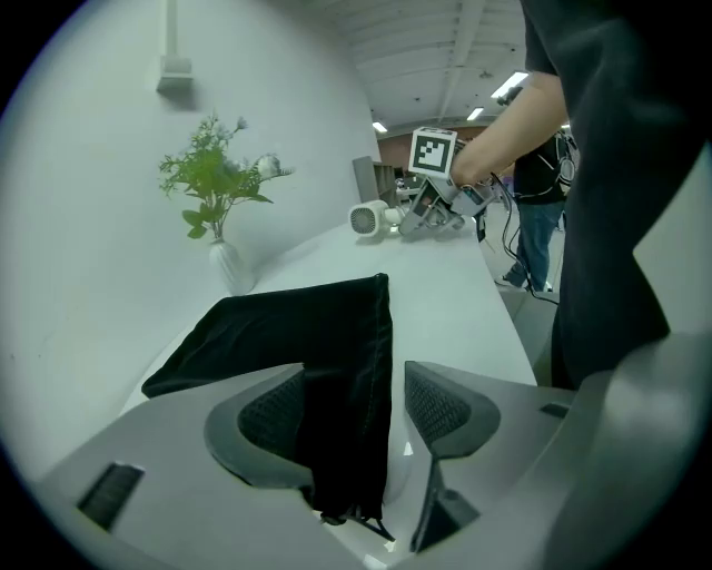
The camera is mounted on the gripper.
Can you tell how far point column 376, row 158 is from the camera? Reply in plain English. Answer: Measured from the camera, point column 376, row 158 is 1.584 m away.
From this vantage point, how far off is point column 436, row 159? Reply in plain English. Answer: The estimated depth of point column 436, row 159 from the camera is 0.206 m.
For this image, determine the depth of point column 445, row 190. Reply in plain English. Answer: The depth of point column 445, row 190 is 0.229 m.
